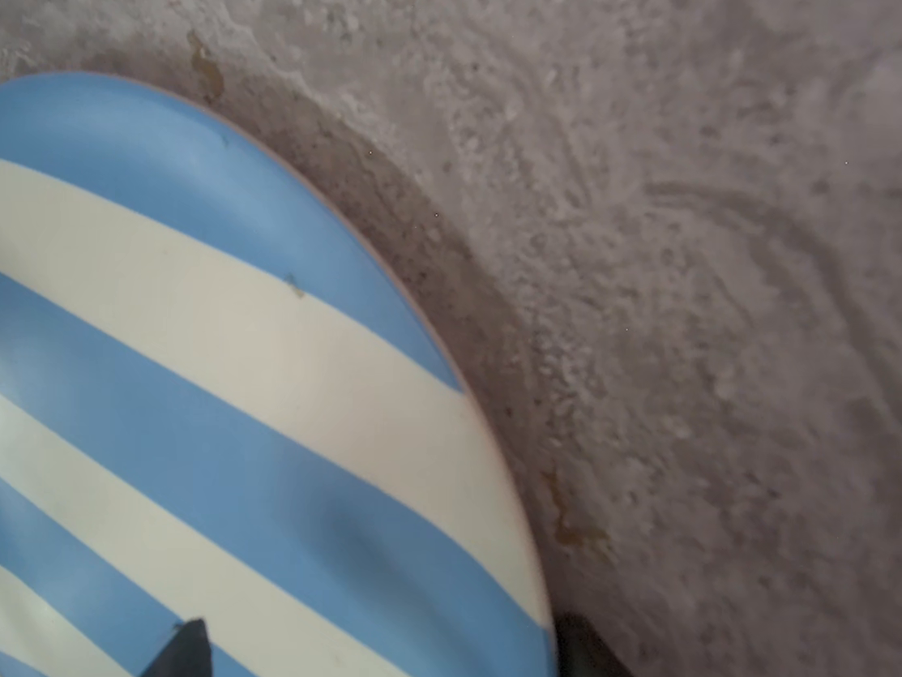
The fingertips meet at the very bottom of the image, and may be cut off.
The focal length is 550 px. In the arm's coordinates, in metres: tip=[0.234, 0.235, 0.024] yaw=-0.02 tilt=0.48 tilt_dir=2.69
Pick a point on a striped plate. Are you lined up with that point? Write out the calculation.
Striped plate: at (193, 429)
Where the gripper would land: (399, 616)
Error right in the picture ≈ -0.051 m
Error up in the picture ≈ 0.025 m
Picture right, in the arm's axes = (cos(yaw), sin(yaw)) = (cos(-0.02), sin(-0.02)) = (1.000, -0.020)
Picture up, in the arm's axes = (-sin(yaw), cos(yaw)) = (0.020, 1.000)
Move = error right · picture right + error up · picture up = -0.051 · (1.000, -0.020) + 0.025 · (0.020, 1.000) = (-0.050, 0.026) m
Target = tip + move = (0.234, 0.235) + (-0.050, 0.026) = (0.184, 0.261) m
Distance to move = √((-0.050)² + 0.026²) = 0.056 m
Lined up (within 0.02 m)? 0.056 ≥ 0.02, so no
